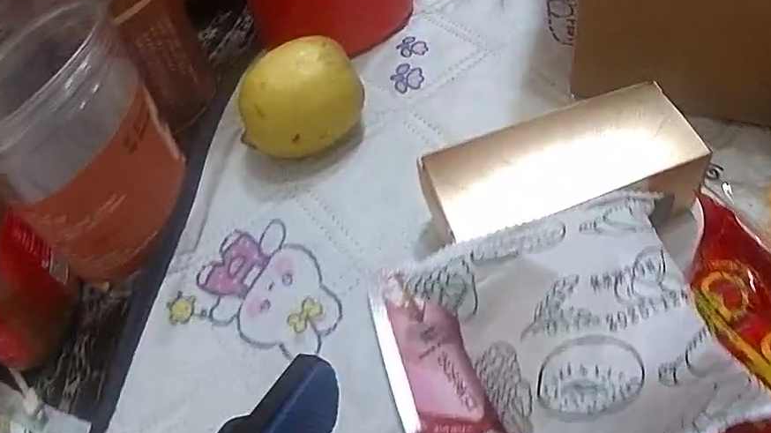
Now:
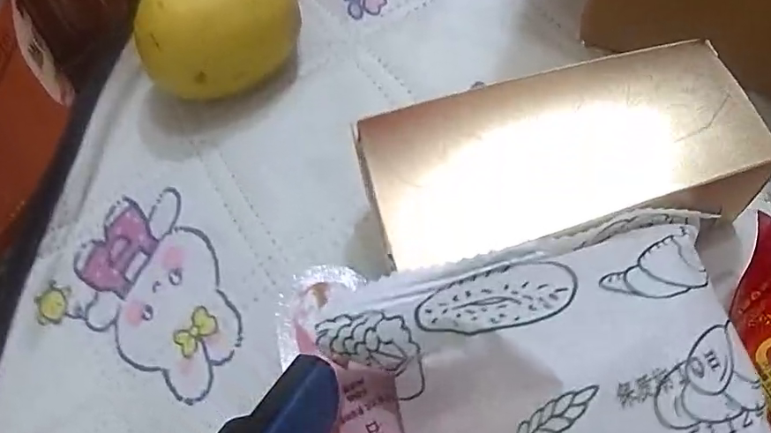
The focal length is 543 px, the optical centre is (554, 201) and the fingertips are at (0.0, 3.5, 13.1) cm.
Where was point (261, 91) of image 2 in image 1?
[338, 149]
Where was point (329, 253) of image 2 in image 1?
[402, 254]
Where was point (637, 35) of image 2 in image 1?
[608, 84]
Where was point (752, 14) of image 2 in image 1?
[698, 57]
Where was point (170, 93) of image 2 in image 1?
[267, 153]
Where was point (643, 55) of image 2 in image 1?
[610, 96]
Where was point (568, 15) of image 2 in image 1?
[560, 76]
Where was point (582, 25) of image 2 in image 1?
[571, 82]
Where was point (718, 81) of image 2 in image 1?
[661, 107]
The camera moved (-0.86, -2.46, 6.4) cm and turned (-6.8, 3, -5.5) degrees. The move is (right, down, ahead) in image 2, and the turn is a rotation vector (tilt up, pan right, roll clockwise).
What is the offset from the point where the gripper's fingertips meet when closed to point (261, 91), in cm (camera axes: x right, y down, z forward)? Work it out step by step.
Match in image 1: (338, 149)
Lens distortion: too large to triangulate
Depth ≈ 16.4 cm
Right of the camera ≈ -10.0 cm
Down from the camera ≈ -3.8 cm
Offset = (right, down, depth) - fingertips = (-10.0, -3.8, 16.4) - (0.0, 3.5, 13.1) = (-10.0, -7.3, 3.3) cm
If I closed now, would that point be between the fingertips? no
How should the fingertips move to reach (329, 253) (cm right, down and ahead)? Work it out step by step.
Match in image 1: (402, 254)
Lens distortion: small
Corrected for the turn = (402, 254) rotated by (6.8, -3, 5.5) degrees = (370, 173)
Shift in y = 173 - 253 = -80 px
Pixels from centre = 173 - 201 = -28 px
Depth = (focal length · move down - pixels from centre · move ahead) / shift = (543 · (-2.46) - (-28) · 6.4) / (-80) = (-1335.78 - (-179.2)) / (-80) = -1156.58 / (-80) = 14.5 cm
Right of the camera ≈ -6.4 cm
Down from the camera ≈ 1.5 cm
Offset = (right, down, depth) - fingertips = (-6.4, 1.5, 14.5) - (0.0, 3.5, 13.1) = (-6.4, -2.0, 1.4) cm
If I closed now, would that point be between the fingertips? no
